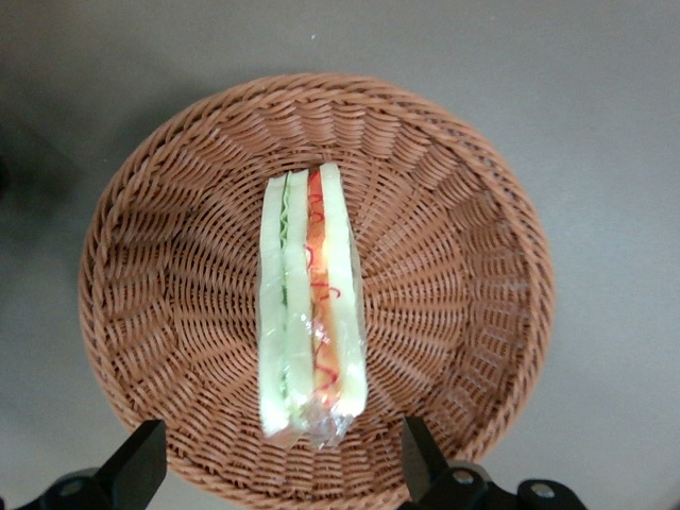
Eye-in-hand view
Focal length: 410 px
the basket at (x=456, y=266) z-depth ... 29.2 centimetres.
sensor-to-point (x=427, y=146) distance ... 24.3 centimetres.
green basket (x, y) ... Not visible.
